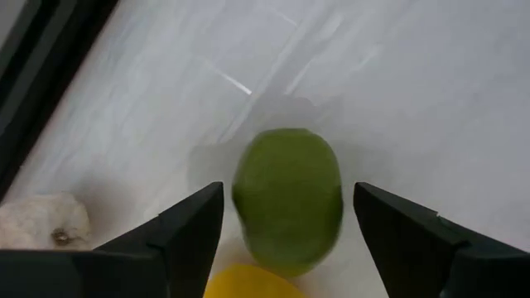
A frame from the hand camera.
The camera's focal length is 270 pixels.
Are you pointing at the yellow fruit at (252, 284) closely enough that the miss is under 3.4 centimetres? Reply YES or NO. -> NO
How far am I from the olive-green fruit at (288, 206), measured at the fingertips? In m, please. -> ~0.019 metres
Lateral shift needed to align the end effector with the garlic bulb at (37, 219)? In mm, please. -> left 103 millimetres
